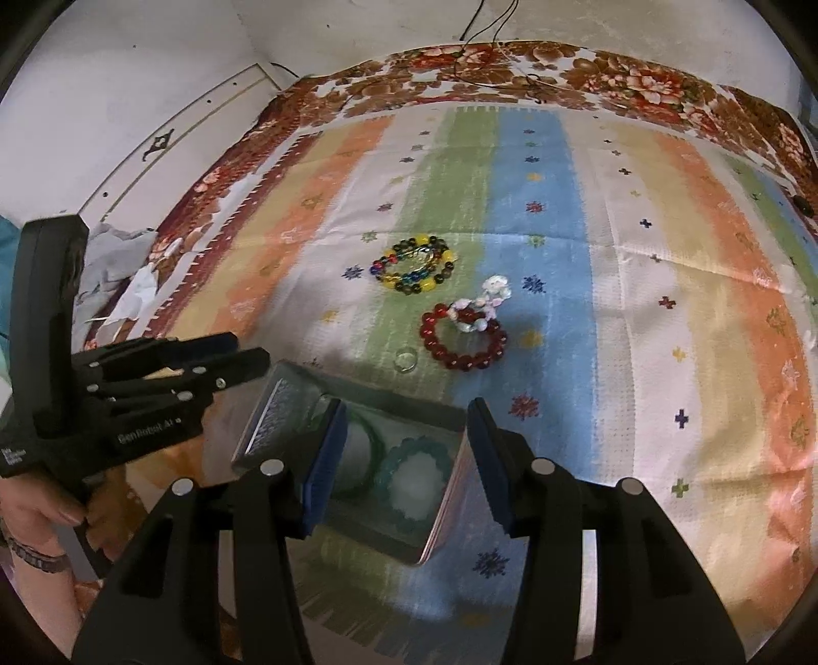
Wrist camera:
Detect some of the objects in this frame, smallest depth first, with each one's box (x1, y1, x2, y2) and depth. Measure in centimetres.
- green bangle: [374, 436, 453, 533], 22.0 cm
- green bangle: [311, 405, 385, 499], 22.7 cm
- gray rectangular box: [232, 361, 472, 564], 22.7 cm
- red bead bracelet: [419, 303, 508, 372], 24.8 cm
- silver ring: [394, 346, 418, 373], 26.9 cm
- white beaded bracelet: [447, 275, 511, 333], 27.8 cm
- multicolored bead bracelet: [370, 234, 457, 295], 31.4 cm

